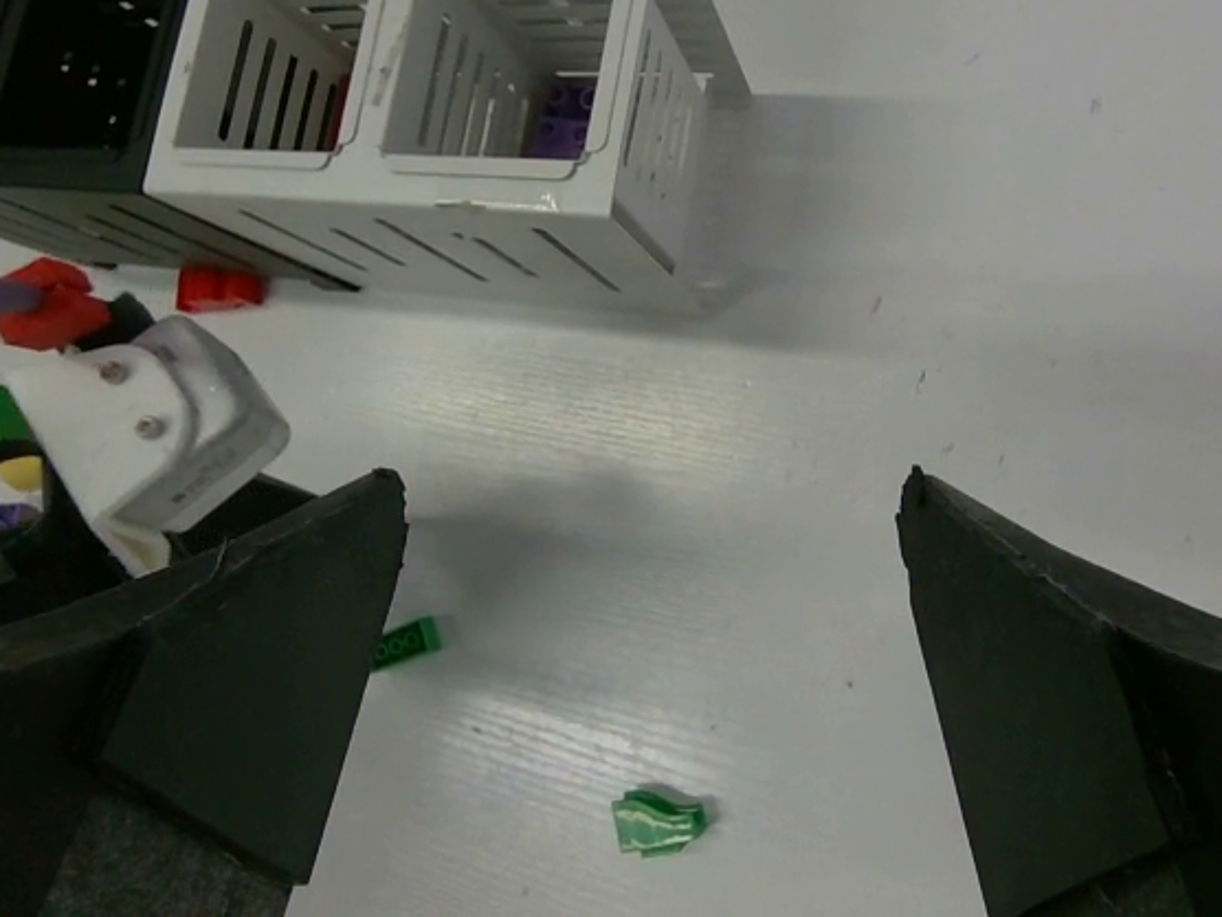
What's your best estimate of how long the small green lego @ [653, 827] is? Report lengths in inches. 1.4 in
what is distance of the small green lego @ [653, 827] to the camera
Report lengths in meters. 0.334 m
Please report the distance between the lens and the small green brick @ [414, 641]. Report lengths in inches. 15.2 in
